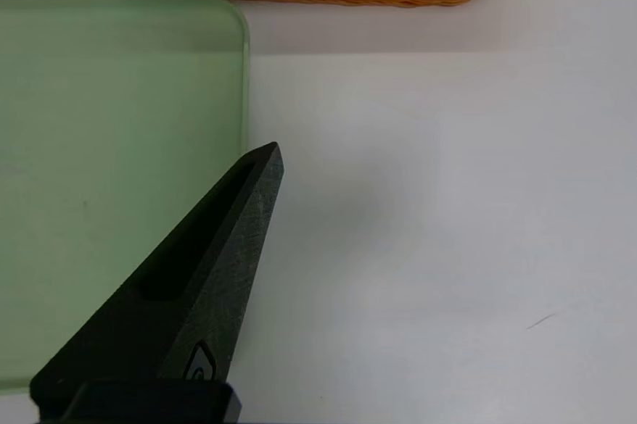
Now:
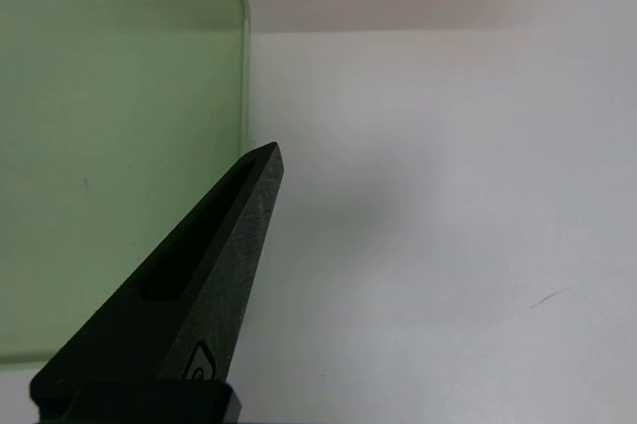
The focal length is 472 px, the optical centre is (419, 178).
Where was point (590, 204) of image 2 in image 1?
[585, 226]
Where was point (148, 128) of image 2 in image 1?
[148, 151]
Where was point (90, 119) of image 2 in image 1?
[90, 141]
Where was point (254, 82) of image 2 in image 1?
[253, 104]
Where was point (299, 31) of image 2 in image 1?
[299, 54]
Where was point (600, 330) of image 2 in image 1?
[595, 351]
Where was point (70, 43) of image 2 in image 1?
[70, 66]
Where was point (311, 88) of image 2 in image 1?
[310, 110]
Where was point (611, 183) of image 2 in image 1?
[606, 205]
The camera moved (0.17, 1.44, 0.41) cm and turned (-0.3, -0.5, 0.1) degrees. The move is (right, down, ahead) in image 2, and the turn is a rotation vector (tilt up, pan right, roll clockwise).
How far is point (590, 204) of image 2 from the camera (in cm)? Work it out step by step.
In image 1: (585, 226)
Lens distortion: small
Corrected for the turn = (585, 226) rotated by (0.3, 0.5, -0.1) degrees = (590, 223)
Parallax in y = 223 - 204 = 19 px
Pixels from centre = 223 - 178 = 45 px
Depth = (focal length · move down - pixels from centre · move ahead) / parallax = (472 · 1.44 - 45 · 0.41) / 19 = (679.68 - 18.45) / 19 = 661.23 / 19 = 34.8 cm
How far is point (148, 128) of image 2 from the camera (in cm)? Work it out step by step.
In image 1: (148, 151)
Lens distortion: small
Corrected for the turn = (148, 151) rotated by (0.3, 0.5, -0.1) degrees = (153, 149)
Parallax in y = 149 - 128 = 21 px
Pixels from centre = 149 - 178 = -29 px
Depth = (focal length · move down - pixels from centre · move ahead) / parallax = (472 · 1.44 - (-29) · 0.41) / 21 = (679.68 - (-11.89)) / 21 = 691.57 / 21 = 32.9 cm
